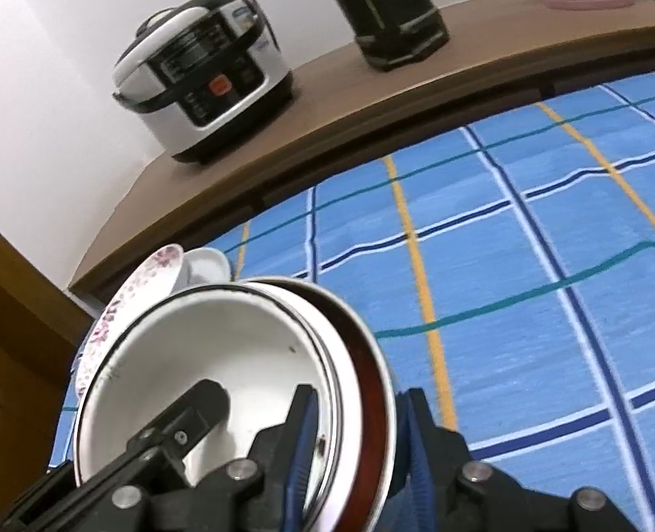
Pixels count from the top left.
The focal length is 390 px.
### The surface at (291,461) or the surface at (460,355): which one is nearer the camera?
(A) the surface at (291,461)
(B) the surface at (460,355)
(A)

### Quick one: depth of the surface at (136,17)?
(A) 2388 millimeters
(B) 585 millimeters
(C) 4824 millimeters
(D) 1182 millimeters
(B)

### Is the surface at (113,256) more distant from the camera than 370 millimeters?
(A) Yes
(B) No
(A)

